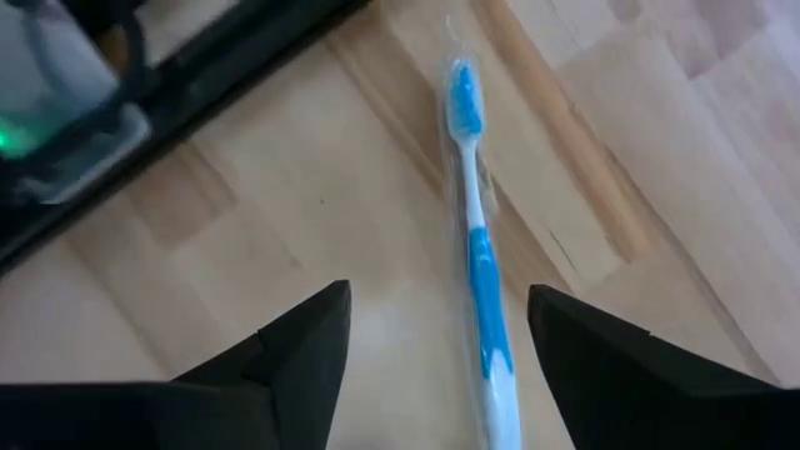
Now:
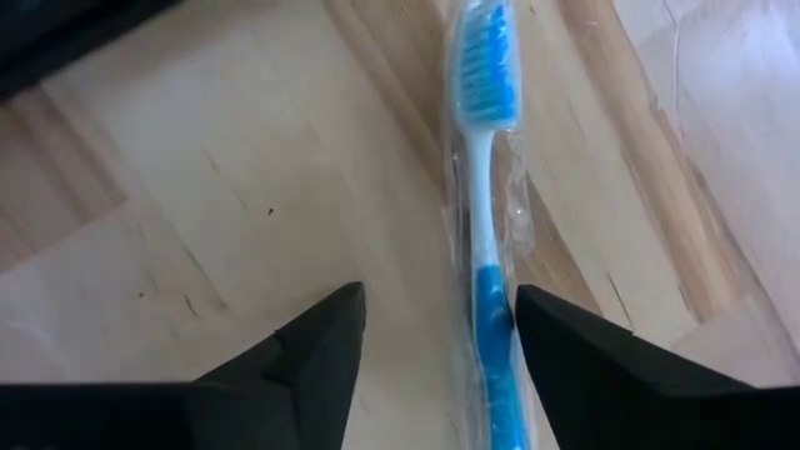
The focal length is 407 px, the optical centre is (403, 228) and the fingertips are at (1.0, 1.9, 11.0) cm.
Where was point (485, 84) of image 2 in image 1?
[466, 111]
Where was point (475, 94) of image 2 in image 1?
[461, 117]
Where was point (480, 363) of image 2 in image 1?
[469, 291]
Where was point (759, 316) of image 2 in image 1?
[672, 255]
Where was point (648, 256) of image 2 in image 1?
[579, 217]
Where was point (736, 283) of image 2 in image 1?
[651, 231]
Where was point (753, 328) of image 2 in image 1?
[668, 263]
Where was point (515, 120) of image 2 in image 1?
[482, 131]
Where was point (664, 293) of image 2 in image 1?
[595, 242]
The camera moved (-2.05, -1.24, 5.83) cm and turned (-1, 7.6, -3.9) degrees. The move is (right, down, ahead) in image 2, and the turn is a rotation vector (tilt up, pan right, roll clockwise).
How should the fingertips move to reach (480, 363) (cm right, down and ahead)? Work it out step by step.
Match in image 1: (469, 291)
Lens distortion: small
Without the rotation = (469, 291) rotated by (1, -7.6, 3.9) degrees = (410, 285)
Shift in y = 285 - 363 = -78 px
Pixels from centre = 285 - 228 = 57 px
Depth = (focal length * move down - pixels from centre * move ahead) / shift = (407 * (-1.24) - 57 * 5.83) / (-78) = (-504.68 - 332.31) / (-78) = -836.99 / (-78) = 10.7 cm
Right of the camera = (x - centre x) * depth / focal length = (480 - 403) * 10.7 / 407 = 2.0 cm
Down from the camera = (y - centre y) * depth / focal length = (363 - 228) * 10.7 / 407 = 3.5 cm
Offset = (right, down, depth) - fingertips = (2.0, 3.5, 10.7) - (1.0, 1.9, 11.0) = (1.0, 1.6, -0.3) cm
Would the fingertips close on that exact spot? maybe
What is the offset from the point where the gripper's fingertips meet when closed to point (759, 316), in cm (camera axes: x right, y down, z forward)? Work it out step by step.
Match in image 1: (672, 255)
Lens distortion: small
Without the rotation = (672, 255) rotated by (1, -7.6, 3.9) degrees = (598, 261)
Shift in x = 598 - 759 = -161 px
Pixels from centre = 598 - 403 = 195 px
Depth = (focal length * move right - pixels from centre * move ahead) / shift = (407 * (-2.05) - 195 * 5.83) / (-161) = (-834.35 - 1136.85) / (-161) = -1971.2 / (-161) = 12.2 cm
Right of the camera = (x - centre x) * depth / focal length = (759 - 403) * 12.2 / 407 = 10.7 cm
Down from the camera = (y - centre y) * depth / focal length = (316 - 228) * 12.2 / 407 = 2.6 cm
Offset = (right, down, depth) - fingertips = (10.7, 2.6, 12.2) - (1.0, 1.9, 11.0) = (9.7, 0.7, 1.2) cm
Would the fingertips close on that exact spot? no
